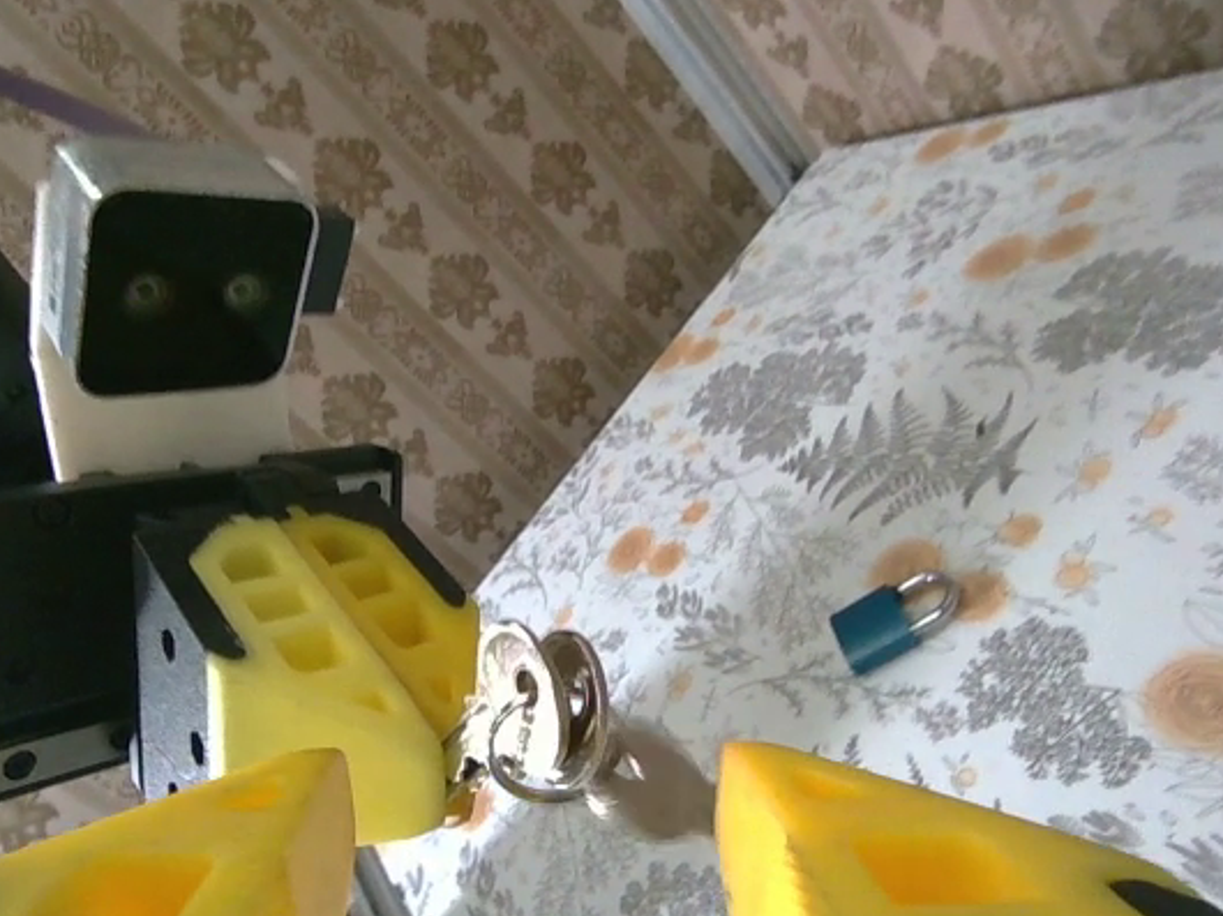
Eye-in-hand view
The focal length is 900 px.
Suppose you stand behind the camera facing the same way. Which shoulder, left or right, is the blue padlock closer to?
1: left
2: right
2

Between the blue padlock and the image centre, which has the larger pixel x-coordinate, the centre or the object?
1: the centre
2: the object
2

